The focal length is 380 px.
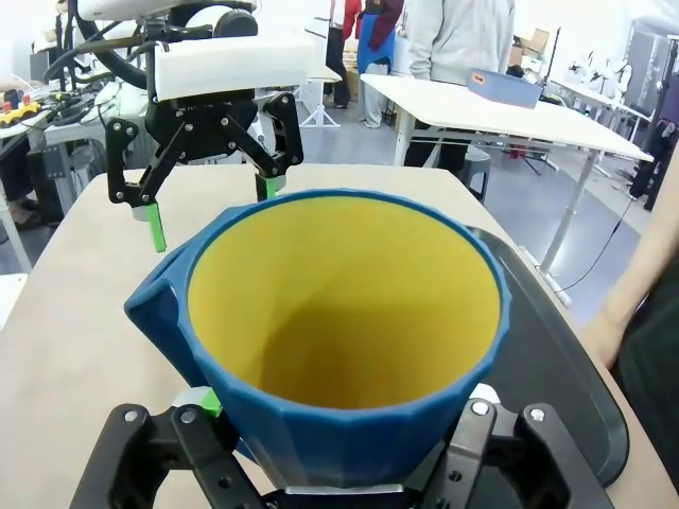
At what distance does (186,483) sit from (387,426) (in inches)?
8.31

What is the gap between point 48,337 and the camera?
27.4 centimetres

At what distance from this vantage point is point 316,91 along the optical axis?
3.309 metres

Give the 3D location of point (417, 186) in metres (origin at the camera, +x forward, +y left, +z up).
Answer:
(0.569, -0.117, 0.118)

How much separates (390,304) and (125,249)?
36.2 cm

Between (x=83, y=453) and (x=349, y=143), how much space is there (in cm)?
302.3

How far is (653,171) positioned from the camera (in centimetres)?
290.6

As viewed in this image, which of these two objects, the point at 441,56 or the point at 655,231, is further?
the point at 441,56

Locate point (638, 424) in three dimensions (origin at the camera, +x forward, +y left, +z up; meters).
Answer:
(0.260, -0.282, -0.153)

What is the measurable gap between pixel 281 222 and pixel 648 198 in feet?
14.363

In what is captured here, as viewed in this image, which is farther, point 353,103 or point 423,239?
point 353,103

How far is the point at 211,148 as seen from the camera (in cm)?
25.5

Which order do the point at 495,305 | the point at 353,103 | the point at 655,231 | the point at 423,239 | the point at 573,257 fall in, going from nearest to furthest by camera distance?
the point at 495,305 → the point at 423,239 → the point at 655,231 → the point at 573,257 → the point at 353,103

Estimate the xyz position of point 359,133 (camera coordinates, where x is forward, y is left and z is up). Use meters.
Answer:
(3.255, -0.165, 1.152)

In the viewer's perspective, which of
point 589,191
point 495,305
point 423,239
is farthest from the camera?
point 589,191

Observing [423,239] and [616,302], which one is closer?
[423,239]

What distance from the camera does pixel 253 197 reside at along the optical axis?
0.493 m

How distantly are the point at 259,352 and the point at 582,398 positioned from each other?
0.302 m

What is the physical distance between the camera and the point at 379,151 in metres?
2.962

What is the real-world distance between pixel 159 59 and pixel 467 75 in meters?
1.547

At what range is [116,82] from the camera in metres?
1.213

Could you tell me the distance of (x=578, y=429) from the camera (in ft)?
0.837

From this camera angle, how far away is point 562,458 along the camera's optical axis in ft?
0.236
